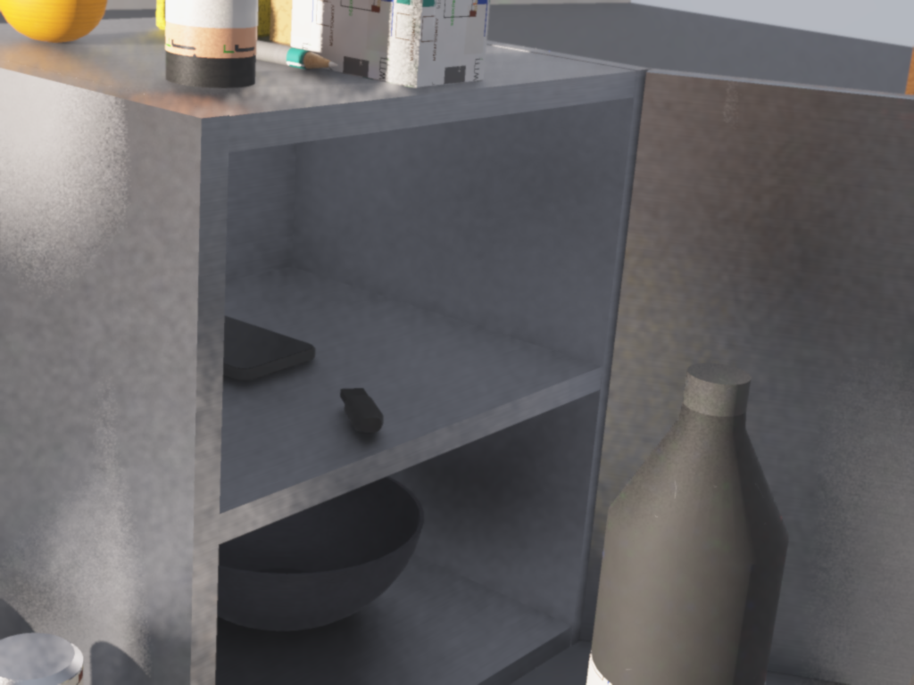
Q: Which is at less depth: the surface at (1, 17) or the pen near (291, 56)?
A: the pen near (291, 56)
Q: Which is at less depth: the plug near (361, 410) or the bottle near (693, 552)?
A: the bottle
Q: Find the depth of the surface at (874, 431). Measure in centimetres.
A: 95.1 centimeters
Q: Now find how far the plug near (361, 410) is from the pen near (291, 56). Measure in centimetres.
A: 20.3 centimeters
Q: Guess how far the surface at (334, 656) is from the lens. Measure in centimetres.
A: 96.7 centimeters
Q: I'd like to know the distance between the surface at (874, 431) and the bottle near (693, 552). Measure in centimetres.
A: 33.7 centimeters
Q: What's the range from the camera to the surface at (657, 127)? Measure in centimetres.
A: 91.9 centimeters
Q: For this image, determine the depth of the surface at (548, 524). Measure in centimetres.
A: 102.5 centimeters
